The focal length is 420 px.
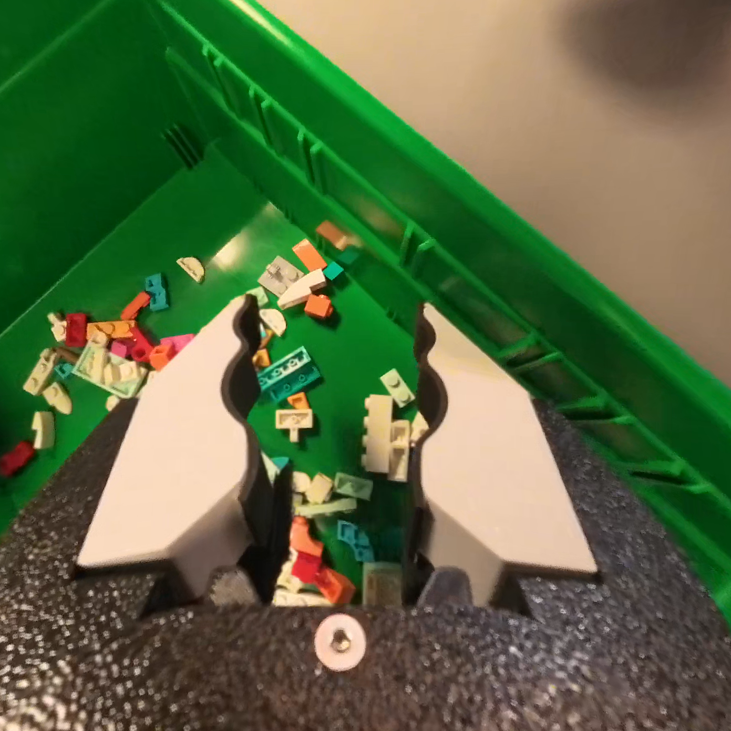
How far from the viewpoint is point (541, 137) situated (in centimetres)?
20.7

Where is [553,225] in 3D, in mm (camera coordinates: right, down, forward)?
(86, -66, 201)

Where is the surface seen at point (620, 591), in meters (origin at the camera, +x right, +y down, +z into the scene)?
(0.035, 0.031, 0.063)

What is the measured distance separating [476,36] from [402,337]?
0.533 feet

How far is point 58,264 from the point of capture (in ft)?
0.627

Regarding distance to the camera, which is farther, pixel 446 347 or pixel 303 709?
pixel 446 347

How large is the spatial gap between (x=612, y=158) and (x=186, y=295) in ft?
0.697

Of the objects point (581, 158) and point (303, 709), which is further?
point (581, 158)

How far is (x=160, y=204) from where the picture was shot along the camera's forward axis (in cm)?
20.3

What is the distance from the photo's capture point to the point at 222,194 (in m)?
0.203

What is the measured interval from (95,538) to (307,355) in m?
0.127

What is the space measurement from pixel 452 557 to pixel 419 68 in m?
0.233

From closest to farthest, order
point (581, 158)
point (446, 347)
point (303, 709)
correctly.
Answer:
point (303, 709)
point (446, 347)
point (581, 158)

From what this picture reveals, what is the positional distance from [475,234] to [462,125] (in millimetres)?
137

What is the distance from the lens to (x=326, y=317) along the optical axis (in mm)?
188

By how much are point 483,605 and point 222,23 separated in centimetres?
15.6

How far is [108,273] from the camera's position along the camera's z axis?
199 millimetres

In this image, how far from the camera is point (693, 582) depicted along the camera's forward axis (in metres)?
0.065

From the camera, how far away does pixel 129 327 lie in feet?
0.617

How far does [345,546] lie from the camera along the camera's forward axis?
18.2 cm

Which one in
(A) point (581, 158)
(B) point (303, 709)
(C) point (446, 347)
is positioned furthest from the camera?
(A) point (581, 158)

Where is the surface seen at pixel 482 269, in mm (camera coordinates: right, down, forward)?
(31, -26, 114)
